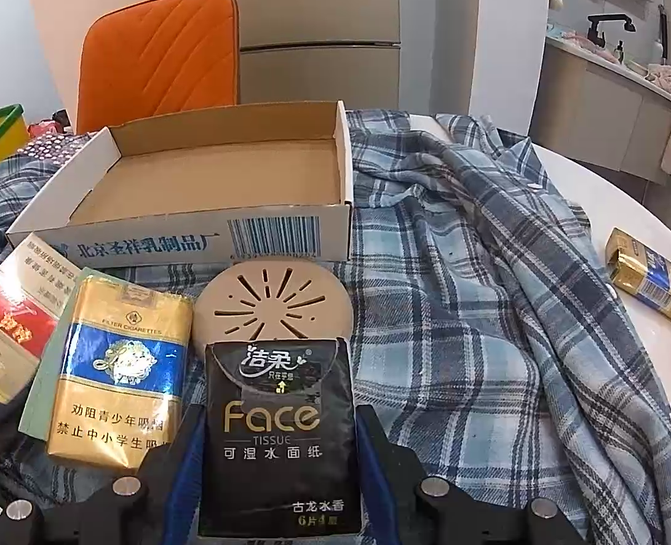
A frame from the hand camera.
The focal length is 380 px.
Prompt: Depth reading at the round beige vented disc at pixel column 273, row 302?
Response: 184 mm

Prompt: how far away is the plaid shirt at pixel column 495, row 332 from the camera in this shot
Response: 188 mm

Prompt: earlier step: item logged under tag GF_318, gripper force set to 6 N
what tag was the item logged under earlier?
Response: GF_318

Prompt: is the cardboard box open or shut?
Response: the cardboard box is open at the top.

Prompt: Camera distance of the black Face tissue pack at pixel column 280, row 437?
Response: 98 mm

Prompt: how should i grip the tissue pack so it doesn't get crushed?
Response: gently, by its sides

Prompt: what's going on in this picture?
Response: a gripper is at a table covered with plaid cloth, with a few small packs, a round slotted disc and a cardboard box on it, and a chair behind.

